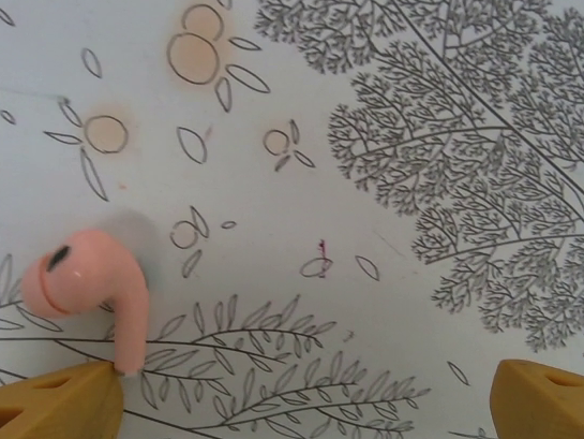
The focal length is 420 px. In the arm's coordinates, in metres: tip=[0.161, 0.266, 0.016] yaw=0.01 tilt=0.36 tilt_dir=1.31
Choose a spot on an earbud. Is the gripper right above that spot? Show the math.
Earbud: pixel (90, 271)
Going straight down, the gripper lands at: (304, 370)
Gap right in the image ≈ -0.043 m
Gap up in the image ≈ 0.027 m
Image right, in the arm's axes = (cos(yaw), sin(yaw)) = (cos(0.01), sin(0.01)) = (1.000, 0.010)
Image up, in the arm's axes = (-sin(yaw), cos(yaw)) = (-0.010, 1.000)
Move = gap right * image right + gap up * image up = -0.043 * (1.000, 0.010) + 0.027 * (-0.010, 1.000) = (-0.043, 0.027) m
Target = tip + move = (0.161, 0.266) + (-0.043, 0.027) = (0.118, 0.293) m
Distance to move = sqrt((-0.043)^2 + 0.027^2) = 0.051 m
Lined up (within 0.02 m)? 0.051 >= 0.02, so no
